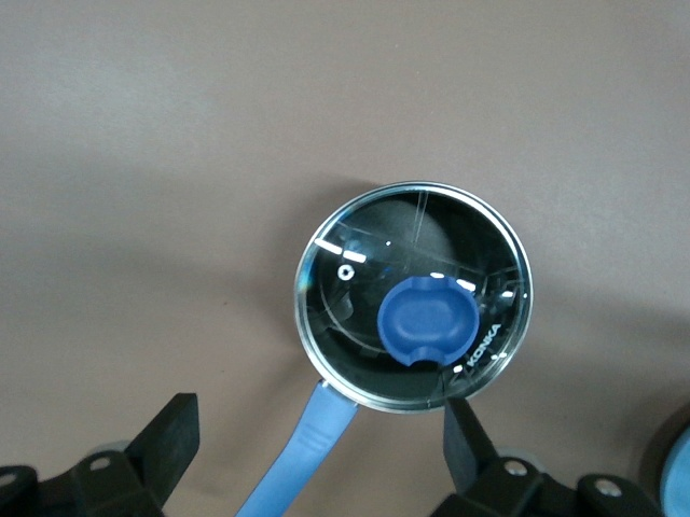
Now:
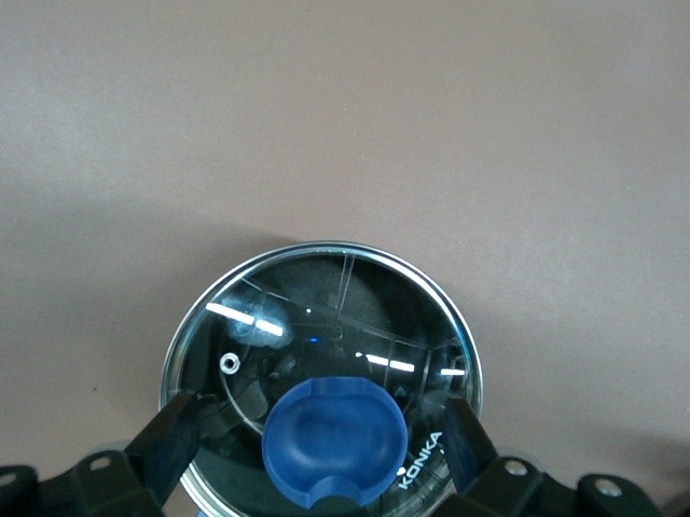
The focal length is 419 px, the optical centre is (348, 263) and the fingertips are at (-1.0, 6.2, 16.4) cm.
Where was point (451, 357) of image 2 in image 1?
[503, 281]
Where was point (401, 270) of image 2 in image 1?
[465, 201]
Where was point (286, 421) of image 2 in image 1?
[393, 307]
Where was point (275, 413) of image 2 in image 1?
[386, 301]
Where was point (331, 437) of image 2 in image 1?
[425, 319]
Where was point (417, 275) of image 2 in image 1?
[479, 203]
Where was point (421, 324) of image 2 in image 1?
[480, 254]
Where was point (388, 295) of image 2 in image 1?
[453, 229]
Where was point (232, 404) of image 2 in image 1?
[327, 312]
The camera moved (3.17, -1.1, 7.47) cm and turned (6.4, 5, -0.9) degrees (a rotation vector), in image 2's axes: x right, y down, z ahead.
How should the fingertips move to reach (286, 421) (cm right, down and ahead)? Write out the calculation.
In image 1: (393, 307)
Lens distortion: small
Without the rotation = (393, 307) rotated by (-6.4, -5, 0.9) degrees = (356, 355)
Disparity in x = 356 - 286 = 70 px
Pixels from centre = 356 - 348 = 8 px
Depth = (focal length · move right - pixels from centre · move ahead) / disparity = (419 · 3.17 - 8 · 7.47) / 70 = (1328.23 - 59.76) / 70 = 1268.47 / 70 = 18.1 cm
Right of the camera = (x - centre x) · depth / focal length = (286 - 348) · 18.1 / 419 = -2.7 cm
Down from the camera = (y - centre y) · depth / focal length = (421 - 263) · 18.1 / 419 = 6.8 cm
Offset = (right, down, depth) - fingertips = (-2.7, 6.8, 18.1) - (-1.0, 6.2, 16.4) = (-1.7, 0.6, 1.7) cm
Between the fingers? no
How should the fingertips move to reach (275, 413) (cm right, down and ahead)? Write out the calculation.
In image 1: (386, 301)
Lens distortion: small
Without the rotation = (386, 301) rotated by (-6.4, -5, 0.9) degrees = (349, 349)
Disparity in x = 349 - 275 = 74 px
Pixels from centre = 349 - 348 = 1 px
Depth = (focal length · move right - pixels from centre · move ahead) / disparity = (419 · 3.17 - 1 · 7.47) / 74 = (1328.23 - 7.47) / 74 = 1320.76 / 74 = 17.8 cm
Right of the camera = (x - centre x) · depth / focal length = (275 - 348) · 17.8 / 419 = -3.1 cm
Down from the camera = (y - centre y) · depth / focal length = (413 - 263) · 17.8 / 419 = 6.4 cm
Offset = (right, down, depth) - fingertips = (-3.1, 6.4, 17.8) - (-1.0, 6.2, 16.4) = (-2.1, 0.2, 1.4) cm
Between the fingers? maybe
